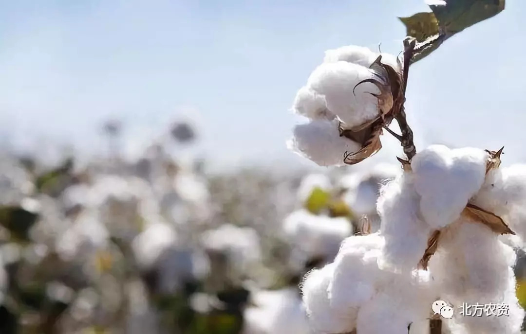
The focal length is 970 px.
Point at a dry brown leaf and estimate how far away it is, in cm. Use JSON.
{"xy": [487, 219], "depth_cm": 57.9}
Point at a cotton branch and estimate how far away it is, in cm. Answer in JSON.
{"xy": [402, 113], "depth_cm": 58.6}
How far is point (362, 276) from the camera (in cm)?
61.0
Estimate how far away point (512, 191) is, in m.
0.575
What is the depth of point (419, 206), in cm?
57.3
